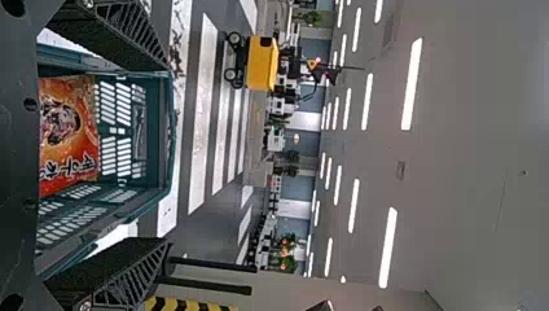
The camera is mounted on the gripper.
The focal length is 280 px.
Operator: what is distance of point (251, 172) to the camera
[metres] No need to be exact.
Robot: 6.92 metres.
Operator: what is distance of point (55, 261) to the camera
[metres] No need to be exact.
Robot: 0.27 metres.
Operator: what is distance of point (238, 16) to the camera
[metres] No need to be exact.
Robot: 4.57 metres.
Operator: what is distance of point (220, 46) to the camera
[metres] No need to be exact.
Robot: 3.77 metres.
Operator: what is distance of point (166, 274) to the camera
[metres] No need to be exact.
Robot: 2.67 metres.
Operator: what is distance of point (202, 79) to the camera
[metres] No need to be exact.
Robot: 3.19 metres.
